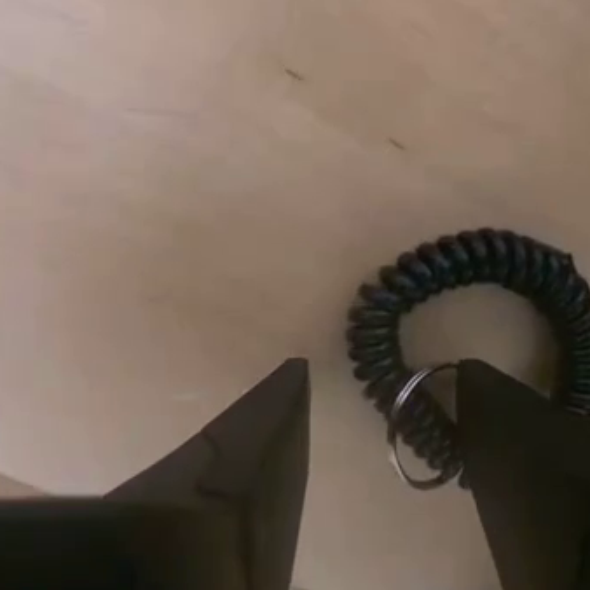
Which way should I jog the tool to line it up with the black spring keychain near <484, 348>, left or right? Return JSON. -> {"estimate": "right"}
